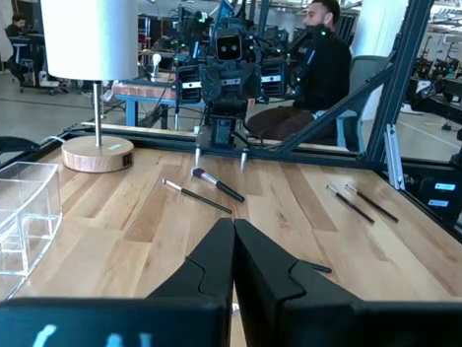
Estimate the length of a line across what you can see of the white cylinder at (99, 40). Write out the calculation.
Physical size ≈ 14.7 cm
Endpoints: (45, 40), (136, 40)
Apparent size = 136 − 45 = 91 px
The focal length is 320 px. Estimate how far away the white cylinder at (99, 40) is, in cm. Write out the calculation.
Distance = focal length × physical size ÷ apparent size = 320 × 14.7 ÷ 91 = 51.7 cm
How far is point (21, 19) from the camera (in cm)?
440.1
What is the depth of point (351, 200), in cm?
57.7
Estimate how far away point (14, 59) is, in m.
4.58
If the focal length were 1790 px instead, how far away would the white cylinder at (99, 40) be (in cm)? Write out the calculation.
Distance = focal length × physical size ÷ apparent size = 1790 × 14.7 ÷ 91 = 289.2 cm
